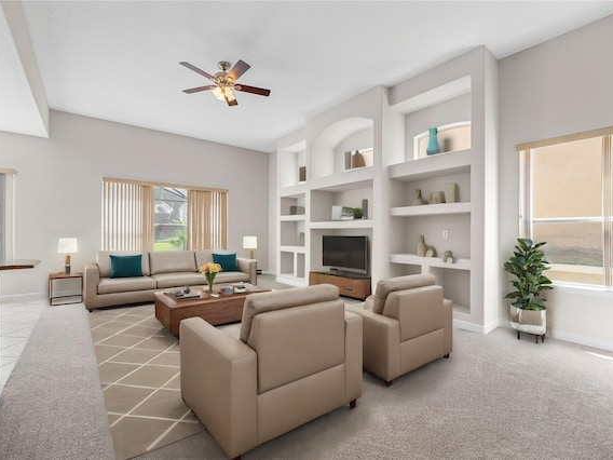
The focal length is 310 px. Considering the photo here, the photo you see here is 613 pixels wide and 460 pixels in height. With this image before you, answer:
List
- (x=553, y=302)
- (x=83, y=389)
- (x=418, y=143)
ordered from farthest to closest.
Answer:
(x=418, y=143)
(x=553, y=302)
(x=83, y=389)

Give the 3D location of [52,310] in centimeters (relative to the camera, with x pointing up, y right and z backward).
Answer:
(-119, -376, -463)

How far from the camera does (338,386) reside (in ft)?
6.62

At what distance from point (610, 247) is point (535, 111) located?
1748mm

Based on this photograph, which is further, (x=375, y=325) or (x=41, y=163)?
(x=41, y=163)

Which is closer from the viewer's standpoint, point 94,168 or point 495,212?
point 495,212

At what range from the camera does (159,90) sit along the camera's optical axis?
15.9ft

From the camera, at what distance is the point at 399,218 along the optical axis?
5.14 m

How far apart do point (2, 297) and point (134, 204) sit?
2533 mm

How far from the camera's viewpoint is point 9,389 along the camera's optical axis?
7.82 ft

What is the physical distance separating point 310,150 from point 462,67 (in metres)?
2.97

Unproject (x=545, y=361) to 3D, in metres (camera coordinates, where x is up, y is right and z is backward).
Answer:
(-1.25, 2.27, -2.98)

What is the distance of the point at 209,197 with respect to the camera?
753cm

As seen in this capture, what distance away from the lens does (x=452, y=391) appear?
2.39 m

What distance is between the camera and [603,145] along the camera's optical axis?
3.34m

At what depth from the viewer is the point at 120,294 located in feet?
15.7

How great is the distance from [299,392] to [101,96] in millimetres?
5534

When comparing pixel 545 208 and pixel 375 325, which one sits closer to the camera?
pixel 375 325

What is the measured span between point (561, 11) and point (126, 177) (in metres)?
7.04

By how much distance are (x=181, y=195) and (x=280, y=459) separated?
6.48m

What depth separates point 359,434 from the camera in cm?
187

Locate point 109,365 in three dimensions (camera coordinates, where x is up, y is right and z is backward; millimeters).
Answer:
(-1212, -1763, -2803)

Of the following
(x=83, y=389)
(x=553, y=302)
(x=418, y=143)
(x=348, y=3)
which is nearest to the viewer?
(x=83, y=389)
